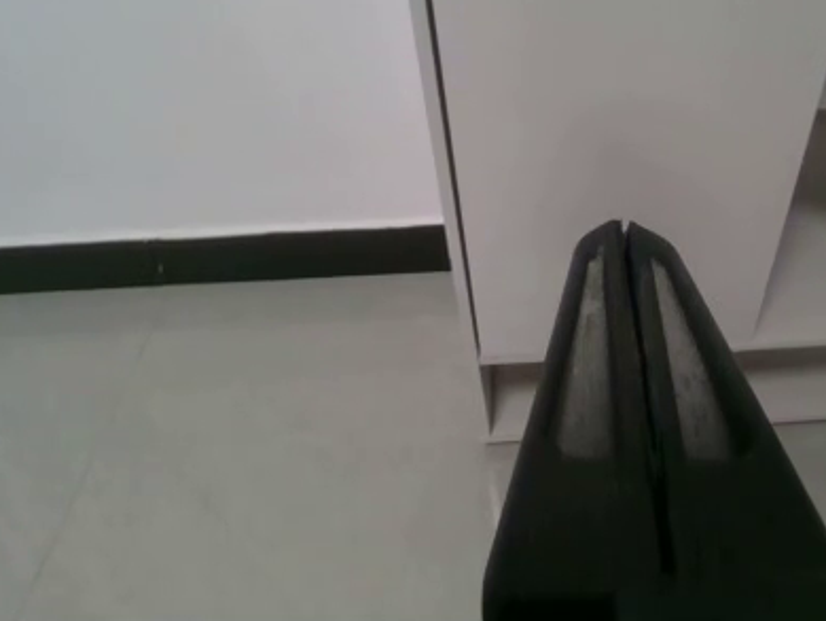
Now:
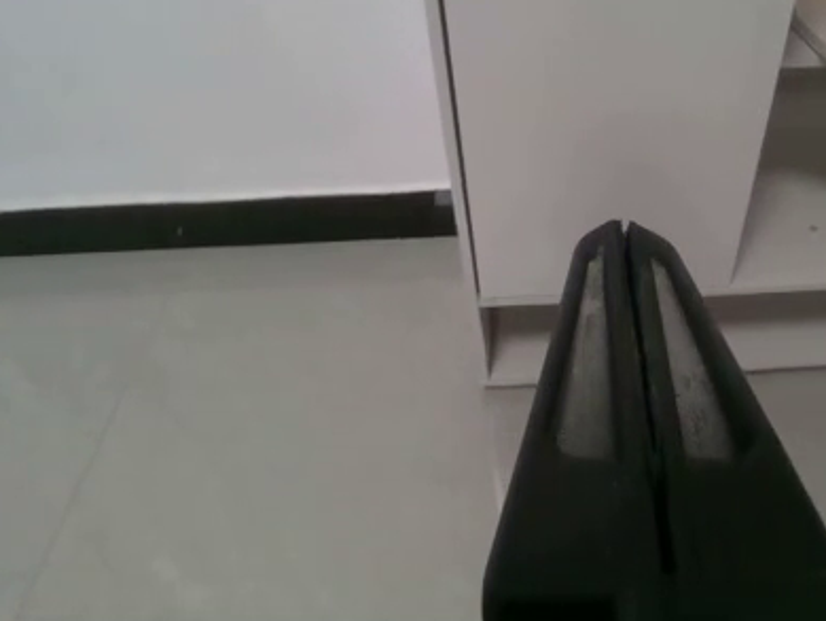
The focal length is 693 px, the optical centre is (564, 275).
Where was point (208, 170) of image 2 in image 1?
[189, 205]
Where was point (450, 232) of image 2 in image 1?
[444, 266]
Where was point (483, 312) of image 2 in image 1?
[484, 369]
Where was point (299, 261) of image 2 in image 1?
[287, 300]
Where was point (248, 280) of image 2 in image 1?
[232, 321]
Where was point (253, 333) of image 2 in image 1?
[236, 381]
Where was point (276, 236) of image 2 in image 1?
[262, 273]
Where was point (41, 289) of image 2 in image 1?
[11, 330]
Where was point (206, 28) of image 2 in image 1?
[183, 58]
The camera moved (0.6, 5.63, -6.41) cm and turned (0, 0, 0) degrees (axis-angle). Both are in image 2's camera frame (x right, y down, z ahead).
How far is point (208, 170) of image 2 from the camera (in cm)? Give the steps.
Same point in image 1: (189, 205)
Lens distortion: small
With the camera's turn undone = (189, 205) rotated by (0, 0, 0) degrees = (189, 205)
Disparity in y = 205 - 170 = 35 px
Pixels from centre = 205 - 275 = -70 px
Depth = (focal length * move down - pixels from centre * move ahead) / disparity = (693 * 5.63 - (-70) * (-6.41)) / 35 = (3901.59 - 448.7) / 35 = 3452.89 / 35 = 98.7 cm
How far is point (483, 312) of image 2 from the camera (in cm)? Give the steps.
Same point in image 1: (484, 369)
Lens distortion: small
With the camera's turn undone = (484, 369) rotated by (0, 0, 0) degrees = (484, 369)
Disparity in y = 369 - 312 = 57 px
Pixels from centre = 369 - 275 = 94 px
Depth = (focal length * move down - pixels from centre * move ahead) / disparity = (693 * 5.63 - 94 * (-6.41)) / 57 = (3901.59 - (-602.54)) / 57 = 4504.13 / 57 = 79.0 cm
